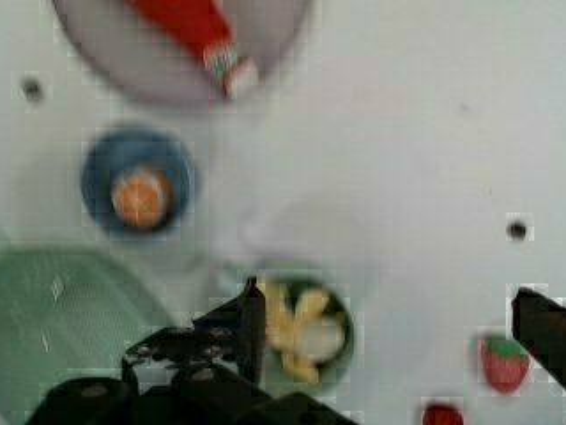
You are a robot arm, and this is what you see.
Give the depth of the spot at pixel (186, 349) relative to the camera. Tell me briefly. -> The camera sees the spot at pixel (186, 349) at a depth of 114mm.
Find the distance between the spot at pixel (335, 227) and the camera. Tell me briefly. -> Along the camera's viewing axis, the spot at pixel (335, 227) is 547mm out.
Estimate depth: the spot at pixel (147, 137). Tell me briefly. -> The spot at pixel (147, 137) has a depth from the camera of 540mm.
